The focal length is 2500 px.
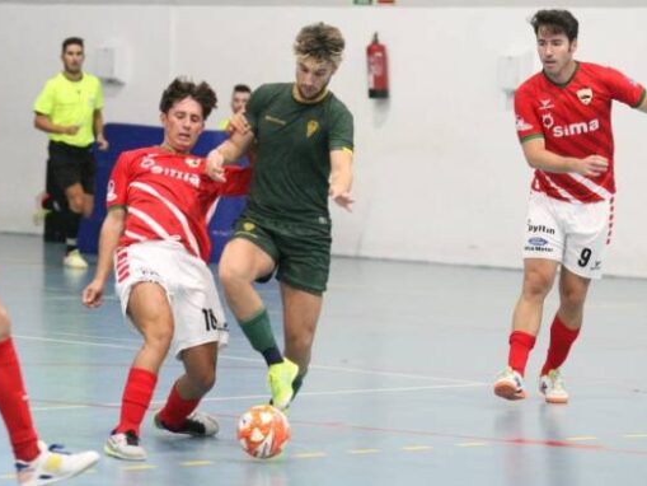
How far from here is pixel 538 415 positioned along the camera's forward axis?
12418 mm

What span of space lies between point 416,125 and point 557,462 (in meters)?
17.8

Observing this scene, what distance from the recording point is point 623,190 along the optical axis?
26.0 meters

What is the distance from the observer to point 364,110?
2840 cm

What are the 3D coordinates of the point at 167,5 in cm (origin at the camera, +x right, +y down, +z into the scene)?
(-190, -289, 3036)

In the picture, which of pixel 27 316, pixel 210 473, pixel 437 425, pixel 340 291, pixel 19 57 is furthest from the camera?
pixel 19 57

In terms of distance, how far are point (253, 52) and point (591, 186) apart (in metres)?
16.3

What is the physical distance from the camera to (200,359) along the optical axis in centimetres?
1060

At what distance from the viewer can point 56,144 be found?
25.3 metres

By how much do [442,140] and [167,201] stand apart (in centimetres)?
1707

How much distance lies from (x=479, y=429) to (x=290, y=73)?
17.6m

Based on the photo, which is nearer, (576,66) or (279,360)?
(279,360)

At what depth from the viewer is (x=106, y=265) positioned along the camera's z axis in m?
10.4

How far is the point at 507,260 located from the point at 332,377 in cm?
1317

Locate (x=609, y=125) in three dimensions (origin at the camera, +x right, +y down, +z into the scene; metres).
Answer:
(1.53, -0.63, 13.41)

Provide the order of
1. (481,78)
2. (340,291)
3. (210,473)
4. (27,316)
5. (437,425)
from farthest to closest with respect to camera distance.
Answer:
(481,78), (340,291), (27,316), (437,425), (210,473)

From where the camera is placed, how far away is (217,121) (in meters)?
29.5

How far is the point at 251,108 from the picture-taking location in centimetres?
1141

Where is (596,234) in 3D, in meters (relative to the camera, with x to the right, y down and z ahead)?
(1.46, -0.04, 13.36)

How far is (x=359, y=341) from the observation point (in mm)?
16506

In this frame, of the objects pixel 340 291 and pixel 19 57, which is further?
pixel 19 57

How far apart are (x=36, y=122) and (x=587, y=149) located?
12.5 m

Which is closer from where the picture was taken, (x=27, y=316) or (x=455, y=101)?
(x=27, y=316)
